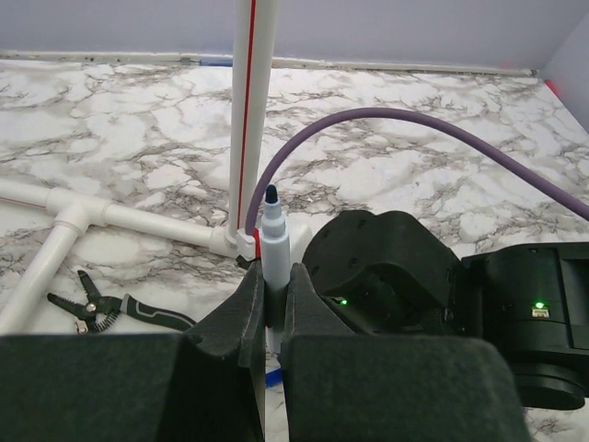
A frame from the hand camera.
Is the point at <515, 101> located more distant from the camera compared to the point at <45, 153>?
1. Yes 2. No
1
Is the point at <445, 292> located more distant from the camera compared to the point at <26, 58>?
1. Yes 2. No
2
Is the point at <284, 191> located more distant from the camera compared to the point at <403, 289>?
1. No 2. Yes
2
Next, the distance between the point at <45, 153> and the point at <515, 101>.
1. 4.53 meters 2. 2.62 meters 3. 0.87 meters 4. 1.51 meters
3
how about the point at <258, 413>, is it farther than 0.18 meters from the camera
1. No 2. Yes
1
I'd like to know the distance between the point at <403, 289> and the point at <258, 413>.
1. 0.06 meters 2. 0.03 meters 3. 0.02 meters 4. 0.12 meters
4
